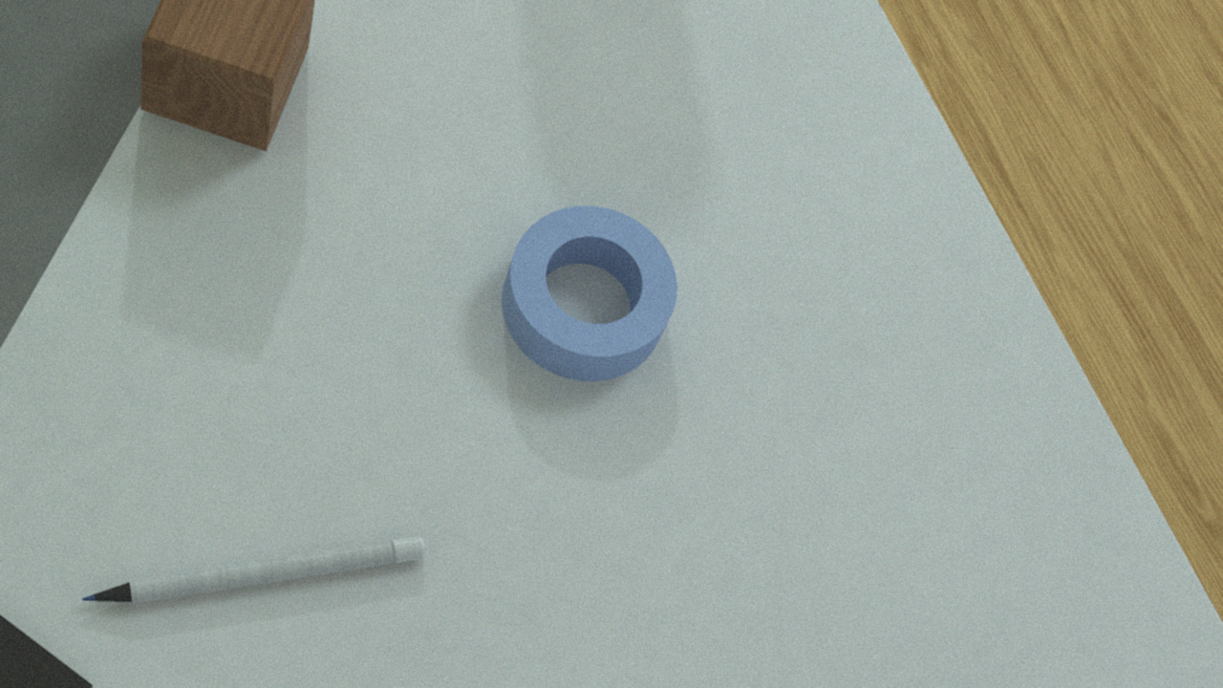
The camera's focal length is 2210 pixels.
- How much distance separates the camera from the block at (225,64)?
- Approx. 69.5 centimetres
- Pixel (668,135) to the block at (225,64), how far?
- Approx. 16.0 centimetres
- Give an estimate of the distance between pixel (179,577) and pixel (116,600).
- Approx. 1.9 centimetres
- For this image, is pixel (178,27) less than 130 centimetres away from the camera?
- Yes
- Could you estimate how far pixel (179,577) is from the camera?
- Approx. 65.7 centimetres
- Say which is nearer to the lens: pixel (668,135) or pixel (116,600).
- Pixel (116,600)
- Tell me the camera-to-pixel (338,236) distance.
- Approx. 72.6 centimetres
